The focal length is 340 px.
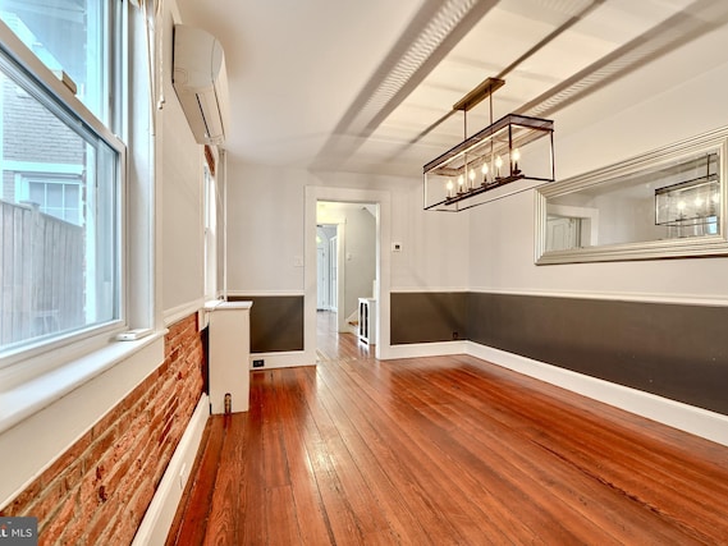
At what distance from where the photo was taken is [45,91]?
0.81 metres

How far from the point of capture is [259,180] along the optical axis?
13.6ft

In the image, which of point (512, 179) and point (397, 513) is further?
point (512, 179)

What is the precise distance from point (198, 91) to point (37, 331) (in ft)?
4.52

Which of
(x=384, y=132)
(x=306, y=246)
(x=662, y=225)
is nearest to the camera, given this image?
(x=662, y=225)

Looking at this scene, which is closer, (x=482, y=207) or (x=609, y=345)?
(x=609, y=345)

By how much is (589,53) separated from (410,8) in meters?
1.21

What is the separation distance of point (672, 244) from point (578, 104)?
1.29 meters

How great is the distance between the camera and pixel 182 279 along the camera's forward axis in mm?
1850

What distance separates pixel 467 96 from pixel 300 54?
1.27 metres

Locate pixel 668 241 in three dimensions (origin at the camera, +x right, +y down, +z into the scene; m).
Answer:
(2.26, -0.24, 2.56)

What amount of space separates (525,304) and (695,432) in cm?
171

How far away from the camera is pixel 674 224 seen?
2548 mm

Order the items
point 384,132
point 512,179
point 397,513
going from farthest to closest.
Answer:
point 384,132 > point 512,179 > point 397,513

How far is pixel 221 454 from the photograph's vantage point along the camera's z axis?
2116 mm

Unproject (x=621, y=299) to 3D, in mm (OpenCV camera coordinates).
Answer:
(2186, 230, 2921)

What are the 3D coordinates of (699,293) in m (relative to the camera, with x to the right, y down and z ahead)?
(2.35, 0.14, 2.42)

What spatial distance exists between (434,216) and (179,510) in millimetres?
4114

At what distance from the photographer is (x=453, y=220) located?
480 centimetres

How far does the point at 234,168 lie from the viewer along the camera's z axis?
406 cm

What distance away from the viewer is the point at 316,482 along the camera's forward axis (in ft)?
6.03

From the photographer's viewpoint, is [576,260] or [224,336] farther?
[576,260]

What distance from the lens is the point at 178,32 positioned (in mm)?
1647
